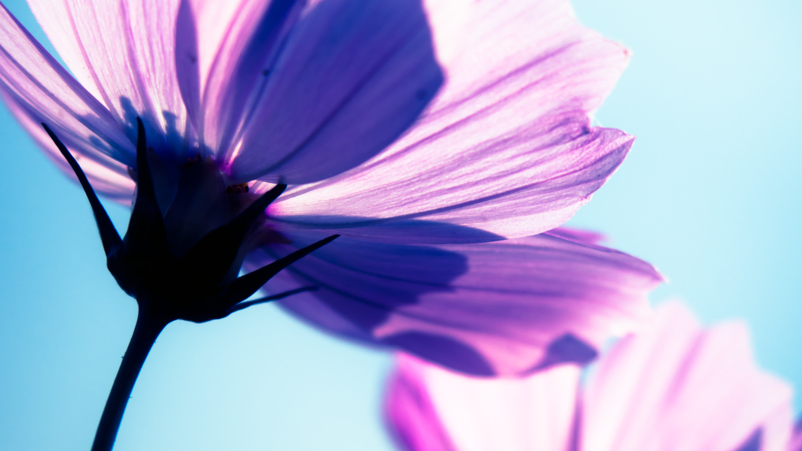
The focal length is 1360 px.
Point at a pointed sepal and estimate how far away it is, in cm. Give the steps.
Pixel: (92, 197)
Edge pixels: (46, 124), (117, 248)
Size in pixels = √((117 - 46)² + (248 - 124)²) = 143 px
Actual size ≈ 1.0 cm
Depth = focal length · actual size / size in pixels = 1360 · 1.0 / 143 = 9.5 cm
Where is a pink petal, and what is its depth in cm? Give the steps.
Pixel: (471, 298)
Edge pixels: (271, 288), (644, 307)
Size in pixels = √((644 - 271)² + (307 - 288)²) = 373 px
Actual size ≈ 3.1 cm
Depth = focal length · actual size / size in pixels = 1360 · 3.1 / 373 = 11.3 cm
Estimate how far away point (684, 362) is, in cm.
14.9
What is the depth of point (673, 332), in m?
0.150
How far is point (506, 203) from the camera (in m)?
0.106
